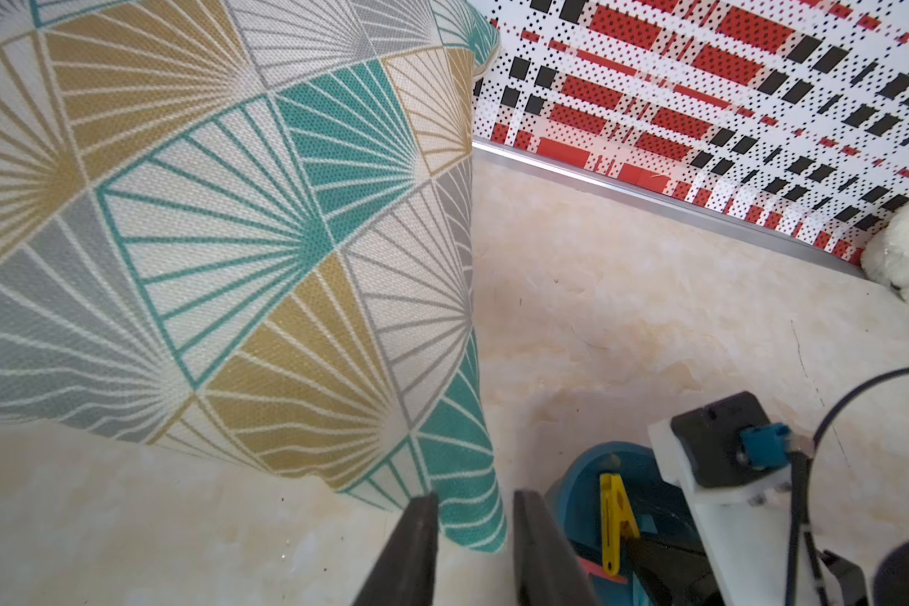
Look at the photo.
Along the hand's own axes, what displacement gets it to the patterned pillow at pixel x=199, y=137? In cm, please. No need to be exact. left: 11 cm / up: 7 cm / forward: 10 cm
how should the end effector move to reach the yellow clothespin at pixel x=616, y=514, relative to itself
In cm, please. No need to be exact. right: 10 cm / down: 15 cm / forward: 11 cm
